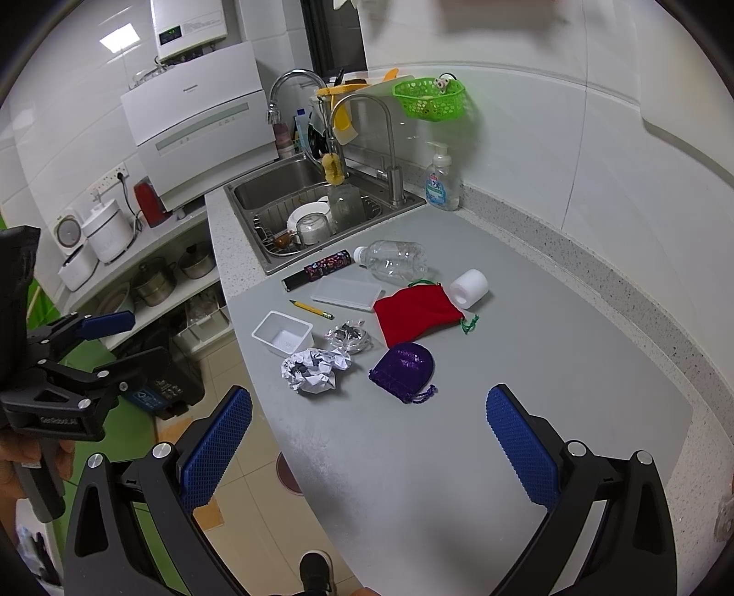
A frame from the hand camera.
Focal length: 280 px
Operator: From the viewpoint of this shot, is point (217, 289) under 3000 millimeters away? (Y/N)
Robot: Y.
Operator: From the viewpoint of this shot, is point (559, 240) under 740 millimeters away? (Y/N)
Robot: Y.
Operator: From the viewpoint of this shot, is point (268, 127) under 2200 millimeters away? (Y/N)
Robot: Y.
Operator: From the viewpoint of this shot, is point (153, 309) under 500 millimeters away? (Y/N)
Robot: N.
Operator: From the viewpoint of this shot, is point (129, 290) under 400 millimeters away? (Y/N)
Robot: N.
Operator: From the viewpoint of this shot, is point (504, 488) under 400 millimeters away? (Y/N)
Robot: Y.
